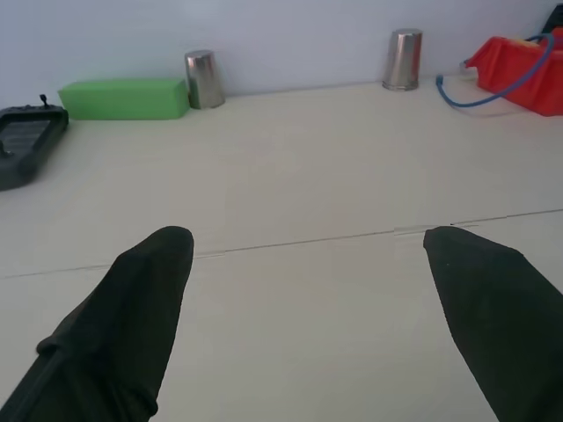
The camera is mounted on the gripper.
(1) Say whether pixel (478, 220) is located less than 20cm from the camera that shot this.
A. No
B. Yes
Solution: A. No
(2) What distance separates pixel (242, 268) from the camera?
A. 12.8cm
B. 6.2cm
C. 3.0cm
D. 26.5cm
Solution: D. 26.5cm
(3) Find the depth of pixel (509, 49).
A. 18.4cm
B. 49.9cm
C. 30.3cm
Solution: B. 49.9cm
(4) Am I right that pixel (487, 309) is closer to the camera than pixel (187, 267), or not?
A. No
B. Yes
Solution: B. Yes
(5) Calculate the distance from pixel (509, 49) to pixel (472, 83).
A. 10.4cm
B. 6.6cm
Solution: A. 10.4cm
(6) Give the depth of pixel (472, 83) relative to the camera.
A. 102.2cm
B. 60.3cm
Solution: B. 60.3cm
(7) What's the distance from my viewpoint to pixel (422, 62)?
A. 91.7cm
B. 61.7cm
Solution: B. 61.7cm
